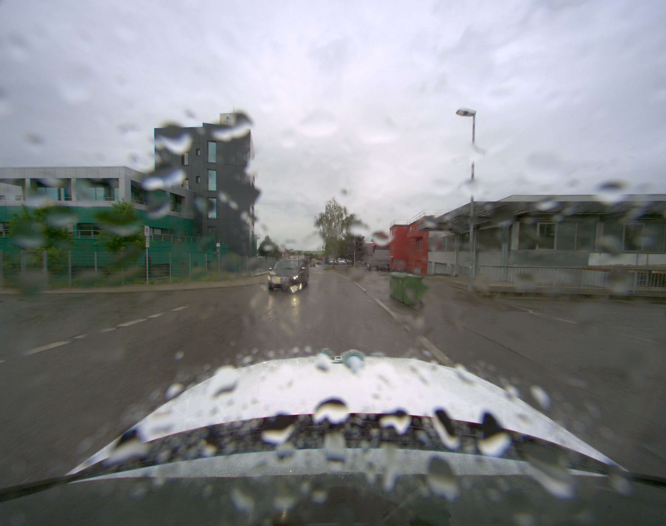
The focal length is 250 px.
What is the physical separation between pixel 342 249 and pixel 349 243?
220 cm

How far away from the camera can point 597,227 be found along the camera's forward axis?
17.1 m

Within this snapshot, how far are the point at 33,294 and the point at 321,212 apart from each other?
3886cm

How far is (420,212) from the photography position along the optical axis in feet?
139

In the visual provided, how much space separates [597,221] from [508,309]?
15.8 m

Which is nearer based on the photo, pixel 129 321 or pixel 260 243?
pixel 129 321

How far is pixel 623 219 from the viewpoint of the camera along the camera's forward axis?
659 inches

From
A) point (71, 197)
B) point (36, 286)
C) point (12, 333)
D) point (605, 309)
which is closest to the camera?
point (12, 333)

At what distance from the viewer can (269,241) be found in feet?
218

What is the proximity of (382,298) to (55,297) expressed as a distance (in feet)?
49.5

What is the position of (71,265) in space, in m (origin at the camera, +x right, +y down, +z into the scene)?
(-18.27, 0.27, 17.11)

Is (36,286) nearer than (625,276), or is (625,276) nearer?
(36,286)

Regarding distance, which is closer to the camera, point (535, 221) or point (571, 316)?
point (571, 316)

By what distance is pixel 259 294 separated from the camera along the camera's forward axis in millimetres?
12618

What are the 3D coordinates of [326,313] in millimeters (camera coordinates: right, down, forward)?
(-321, 1528, 7345)

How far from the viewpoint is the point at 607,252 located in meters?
16.9

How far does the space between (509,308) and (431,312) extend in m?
2.98

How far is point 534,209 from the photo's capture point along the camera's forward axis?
14.4 metres

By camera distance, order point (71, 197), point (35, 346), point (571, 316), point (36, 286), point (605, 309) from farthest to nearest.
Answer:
point (71, 197), point (36, 286), point (605, 309), point (571, 316), point (35, 346)

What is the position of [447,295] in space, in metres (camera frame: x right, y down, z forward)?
(4.83, 1.47, 10.97)

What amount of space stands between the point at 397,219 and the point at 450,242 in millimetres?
23062

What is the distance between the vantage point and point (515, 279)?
17486 millimetres

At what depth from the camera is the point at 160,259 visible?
24.3 metres
